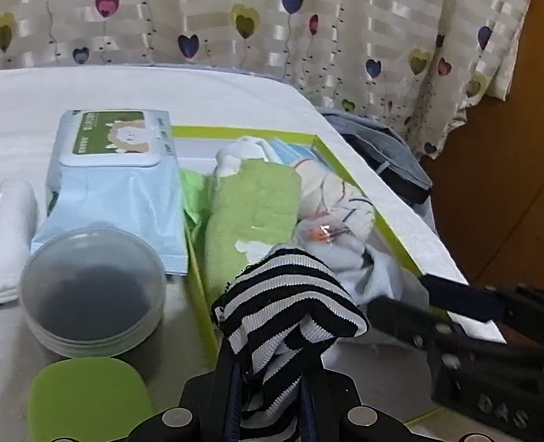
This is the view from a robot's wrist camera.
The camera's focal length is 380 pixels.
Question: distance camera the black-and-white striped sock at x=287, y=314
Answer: Roughly 9.8cm from the viewpoint.

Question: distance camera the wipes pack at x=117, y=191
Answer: Roughly 20.1cm from the viewpoint.

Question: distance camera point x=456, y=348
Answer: Roughly 13.8cm from the viewpoint.

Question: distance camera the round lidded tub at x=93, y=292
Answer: Roughly 15.4cm from the viewpoint.

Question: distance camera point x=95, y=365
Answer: Roughly 12.4cm from the viewpoint.

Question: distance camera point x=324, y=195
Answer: Roughly 27.5cm from the viewpoint.

